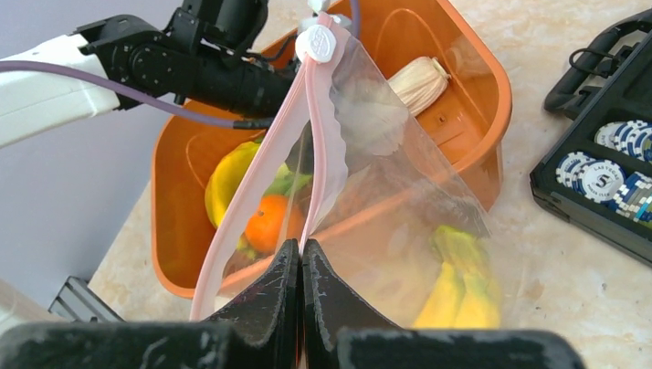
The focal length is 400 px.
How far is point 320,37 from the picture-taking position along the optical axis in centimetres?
16.1

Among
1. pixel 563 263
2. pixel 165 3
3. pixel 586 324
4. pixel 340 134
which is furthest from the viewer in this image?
pixel 165 3

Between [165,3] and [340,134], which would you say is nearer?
[340,134]

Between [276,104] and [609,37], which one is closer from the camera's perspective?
[276,104]

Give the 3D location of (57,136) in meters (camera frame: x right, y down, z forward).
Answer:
(-0.470, -0.084, 0.671)

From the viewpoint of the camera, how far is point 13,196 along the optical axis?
2.093 feet

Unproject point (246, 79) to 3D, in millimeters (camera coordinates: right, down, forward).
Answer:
(-78, -101, 382)

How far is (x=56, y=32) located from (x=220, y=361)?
0.79 metres

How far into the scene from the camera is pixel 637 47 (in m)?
0.40

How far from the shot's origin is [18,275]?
2.201 ft

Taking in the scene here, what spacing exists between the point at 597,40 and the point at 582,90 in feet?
0.30

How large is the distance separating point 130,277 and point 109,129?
0.934ft

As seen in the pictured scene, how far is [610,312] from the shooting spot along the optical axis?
360 mm

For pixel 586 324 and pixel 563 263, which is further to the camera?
pixel 563 263

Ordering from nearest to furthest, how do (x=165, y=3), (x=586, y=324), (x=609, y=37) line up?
(x=586, y=324) < (x=609, y=37) < (x=165, y=3)

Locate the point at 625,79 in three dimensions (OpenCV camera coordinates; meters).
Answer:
(0.294, -0.103, 0.395)

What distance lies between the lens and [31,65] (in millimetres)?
283

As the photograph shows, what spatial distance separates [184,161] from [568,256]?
0.46 meters

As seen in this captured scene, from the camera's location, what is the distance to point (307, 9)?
0.78m

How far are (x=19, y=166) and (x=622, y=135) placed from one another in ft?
2.72

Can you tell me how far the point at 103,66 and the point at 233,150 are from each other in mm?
263

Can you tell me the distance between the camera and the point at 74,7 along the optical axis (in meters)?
0.65

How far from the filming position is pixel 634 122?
1.226 ft
